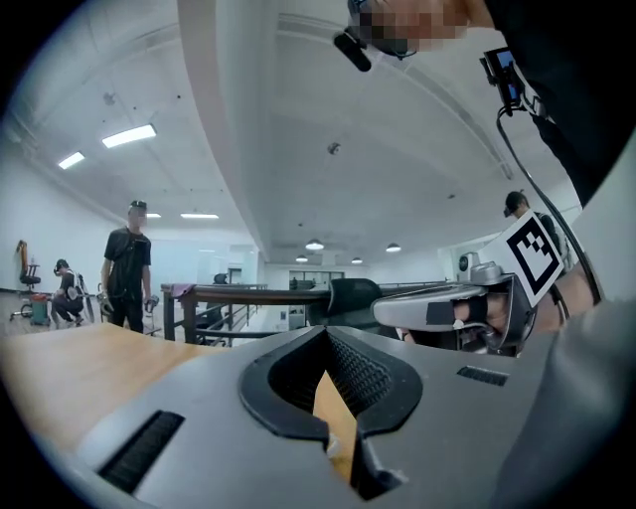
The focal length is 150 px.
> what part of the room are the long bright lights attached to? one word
ceiling
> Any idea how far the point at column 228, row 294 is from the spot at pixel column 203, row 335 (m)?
~0.28 metres
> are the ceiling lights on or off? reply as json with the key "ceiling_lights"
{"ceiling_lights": "on"}
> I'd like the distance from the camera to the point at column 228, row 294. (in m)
~0.69 metres
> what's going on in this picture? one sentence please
a fisheye view from a gripper shows a big white room with a few people in dark clothes, a wooden surface on the left, and another gripper-like device with a black and white square marker on the right.
